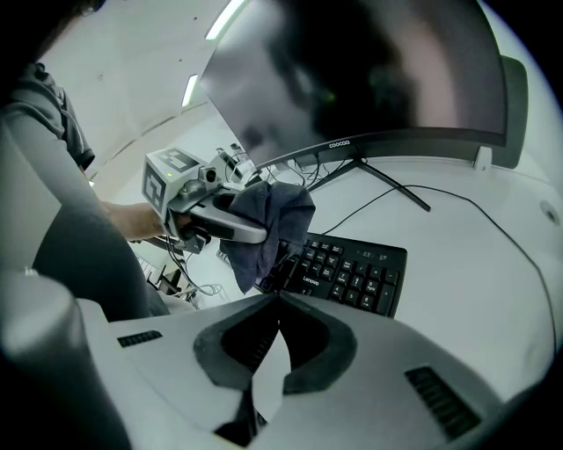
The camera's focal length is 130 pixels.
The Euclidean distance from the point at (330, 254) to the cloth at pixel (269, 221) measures 11 cm.
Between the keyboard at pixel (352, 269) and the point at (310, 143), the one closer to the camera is the keyboard at pixel (352, 269).
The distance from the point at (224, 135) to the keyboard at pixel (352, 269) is 458 cm.
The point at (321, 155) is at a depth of 40 cm.
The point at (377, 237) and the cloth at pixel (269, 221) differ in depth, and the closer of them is the cloth at pixel (269, 221).
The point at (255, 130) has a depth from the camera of 32 cm.
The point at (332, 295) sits 16 cm from the camera.
